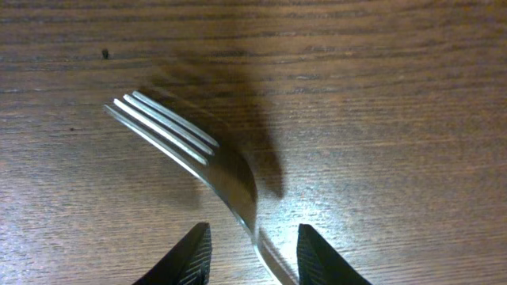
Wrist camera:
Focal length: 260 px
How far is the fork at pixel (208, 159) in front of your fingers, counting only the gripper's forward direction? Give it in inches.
0.5 inches
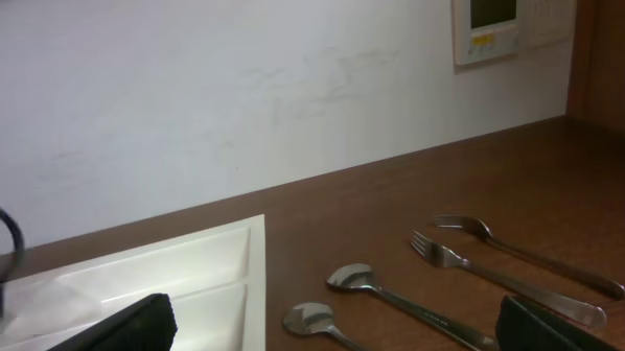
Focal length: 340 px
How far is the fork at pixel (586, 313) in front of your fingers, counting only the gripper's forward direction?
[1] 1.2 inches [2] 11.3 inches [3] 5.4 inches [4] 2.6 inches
3
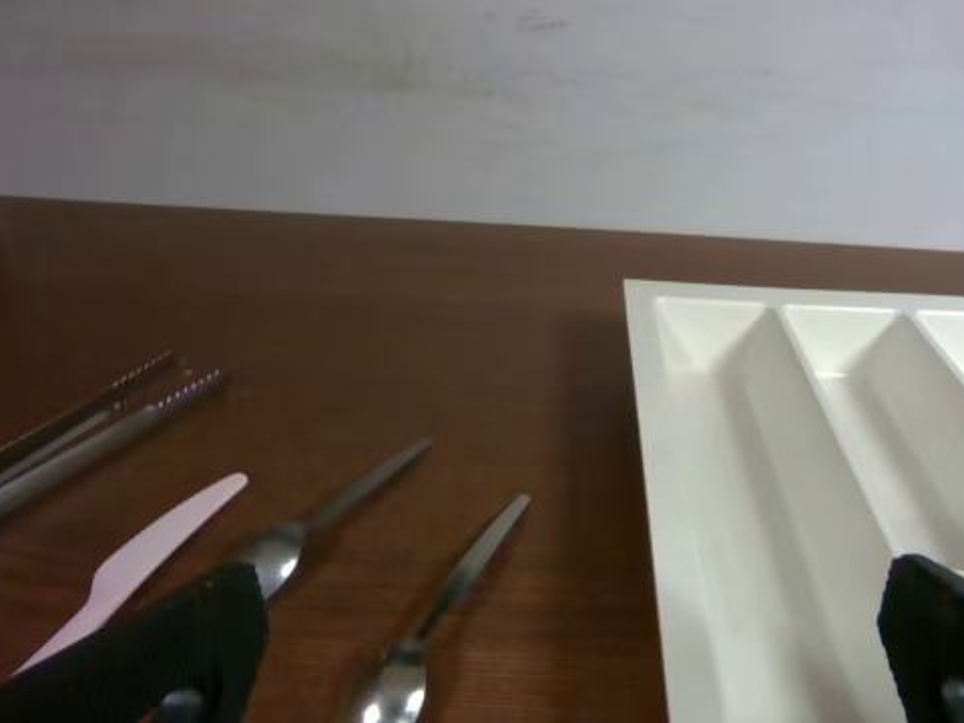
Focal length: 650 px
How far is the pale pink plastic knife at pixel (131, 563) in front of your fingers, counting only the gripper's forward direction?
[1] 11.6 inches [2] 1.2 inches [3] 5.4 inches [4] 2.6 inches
3
